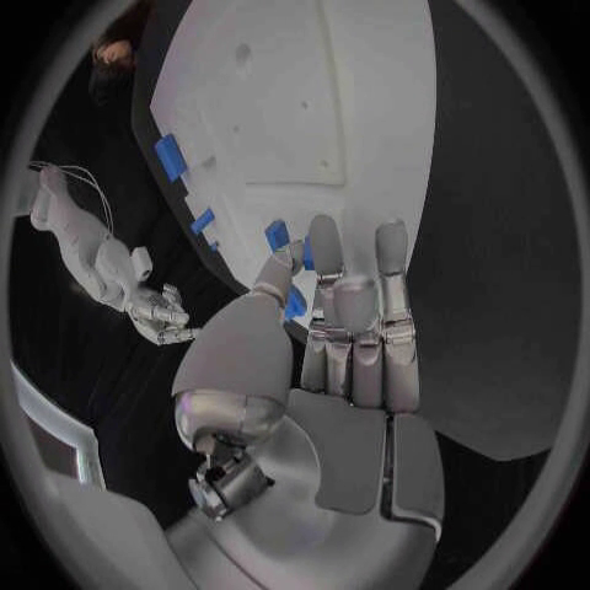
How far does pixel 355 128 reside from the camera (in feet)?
0.245

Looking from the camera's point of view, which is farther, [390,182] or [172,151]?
[172,151]

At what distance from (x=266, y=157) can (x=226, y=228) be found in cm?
15.1

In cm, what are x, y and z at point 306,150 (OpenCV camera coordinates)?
(0.6, -7.9, 9.8)

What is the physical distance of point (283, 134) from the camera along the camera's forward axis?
0.099 meters

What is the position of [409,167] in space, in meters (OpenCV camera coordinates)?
(0.062, -0.056, 0.071)

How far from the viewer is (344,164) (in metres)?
0.093

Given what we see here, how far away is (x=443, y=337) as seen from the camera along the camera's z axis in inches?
5.26

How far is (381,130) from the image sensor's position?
6.8 centimetres

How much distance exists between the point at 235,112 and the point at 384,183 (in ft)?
0.415

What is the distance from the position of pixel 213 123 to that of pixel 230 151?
0.032 meters

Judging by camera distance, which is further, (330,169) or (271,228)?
(271,228)

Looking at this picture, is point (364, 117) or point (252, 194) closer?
point (364, 117)

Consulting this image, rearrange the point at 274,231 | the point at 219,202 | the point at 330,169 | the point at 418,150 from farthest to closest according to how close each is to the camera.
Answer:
the point at 219,202
the point at 274,231
the point at 330,169
the point at 418,150

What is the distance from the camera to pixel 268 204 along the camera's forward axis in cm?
16.1

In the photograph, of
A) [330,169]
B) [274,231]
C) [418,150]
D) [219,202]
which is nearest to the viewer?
[418,150]

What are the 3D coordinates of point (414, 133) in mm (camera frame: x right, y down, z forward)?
(59, -66, 58)

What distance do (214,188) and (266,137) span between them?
0.408ft

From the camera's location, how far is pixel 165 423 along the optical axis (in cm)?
67.0

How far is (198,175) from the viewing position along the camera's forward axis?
195mm

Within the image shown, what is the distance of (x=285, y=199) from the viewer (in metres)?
0.144

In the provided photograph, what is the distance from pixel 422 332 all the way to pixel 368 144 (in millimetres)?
157
